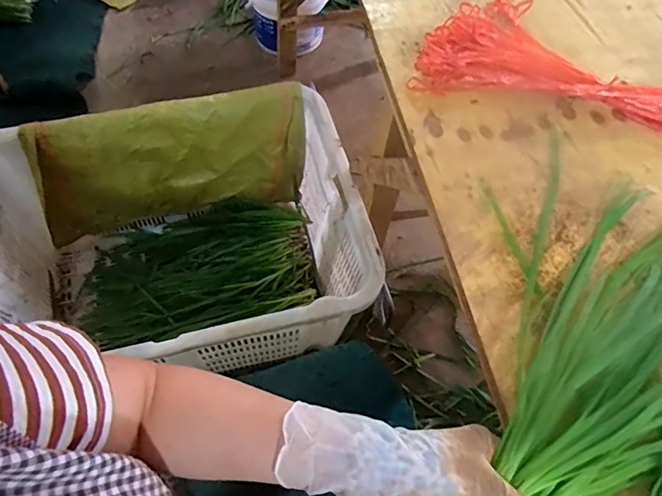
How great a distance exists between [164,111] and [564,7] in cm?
65.6

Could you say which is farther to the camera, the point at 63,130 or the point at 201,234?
the point at 201,234

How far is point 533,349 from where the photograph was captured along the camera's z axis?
1.385 ft

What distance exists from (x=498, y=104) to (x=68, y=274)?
963 millimetres

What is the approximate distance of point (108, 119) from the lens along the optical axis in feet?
2.756

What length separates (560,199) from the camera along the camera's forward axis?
0.511 metres

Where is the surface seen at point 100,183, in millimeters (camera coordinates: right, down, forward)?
(-482, -135, 967)

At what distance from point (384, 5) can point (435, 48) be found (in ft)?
0.416

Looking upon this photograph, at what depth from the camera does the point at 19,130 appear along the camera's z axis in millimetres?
815

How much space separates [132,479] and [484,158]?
447 millimetres

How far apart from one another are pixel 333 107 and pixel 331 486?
3.819 feet

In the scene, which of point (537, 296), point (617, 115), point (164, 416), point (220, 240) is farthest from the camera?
point (220, 240)

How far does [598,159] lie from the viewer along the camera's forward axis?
54.1cm

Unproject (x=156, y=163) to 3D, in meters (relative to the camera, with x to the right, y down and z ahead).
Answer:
(-0.361, -0.175, 0.963)

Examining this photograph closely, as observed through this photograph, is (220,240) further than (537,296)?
Yes

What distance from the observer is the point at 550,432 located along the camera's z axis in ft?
1.204

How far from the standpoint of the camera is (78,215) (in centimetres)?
101.3

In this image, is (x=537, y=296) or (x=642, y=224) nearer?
(x=537, y=296)

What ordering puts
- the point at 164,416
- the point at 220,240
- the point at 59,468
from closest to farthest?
the point at 59,468 < the point at 164,416 < the point at 220,240

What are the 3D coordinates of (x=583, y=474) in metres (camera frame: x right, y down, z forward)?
(0.181, 0.164, 0.358)

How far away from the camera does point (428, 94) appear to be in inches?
22.54

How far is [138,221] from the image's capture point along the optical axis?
1092mm

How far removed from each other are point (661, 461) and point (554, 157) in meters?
0.305
